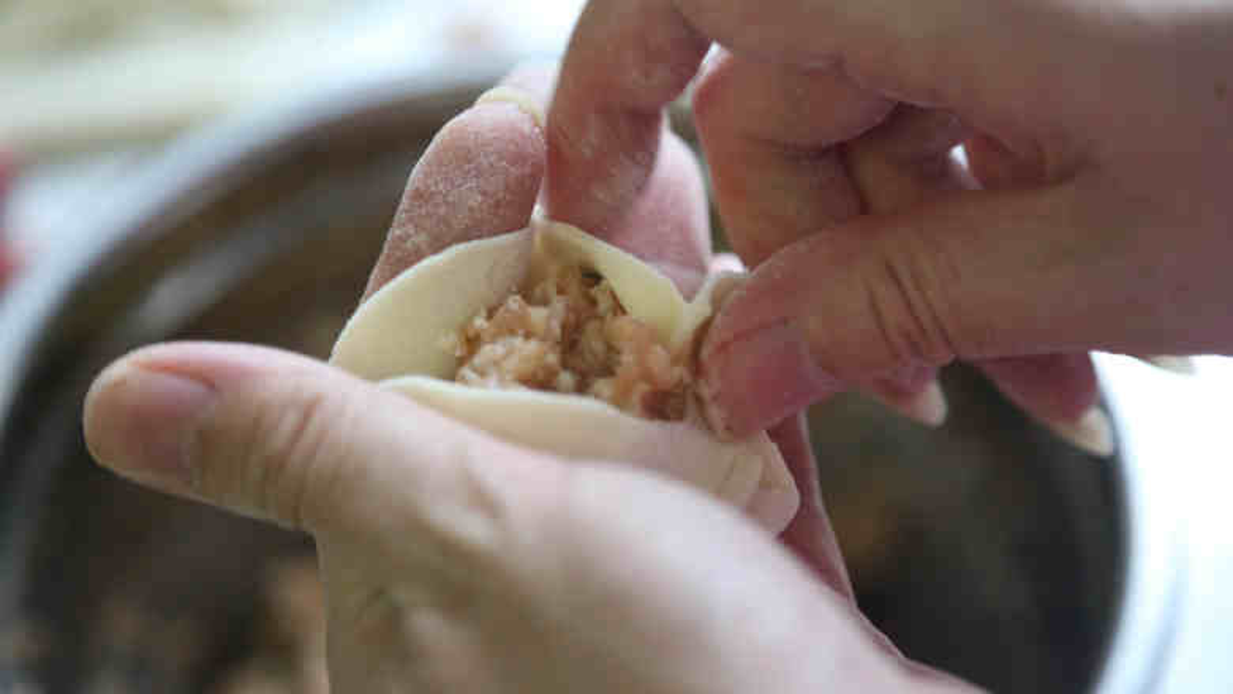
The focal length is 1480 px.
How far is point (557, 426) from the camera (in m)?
0.213
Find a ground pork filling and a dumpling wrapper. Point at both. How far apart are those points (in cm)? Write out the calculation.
Ground pork filling: at (574, 347), depth ~ 23.1 cm
Dumpling wrapper: at (555, 418), depth ~ 21.3 cm
Gap across the image ~ 1.0 cm
Depth gap = 23.1 - 21.3 = 1.8 cm
Distance = sqrt(gap across the image**2 + depth gap**2) = sqrt(1.0**2 + 1.8**2) = 2.1 cm
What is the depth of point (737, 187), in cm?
25.6
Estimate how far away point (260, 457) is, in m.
0.194
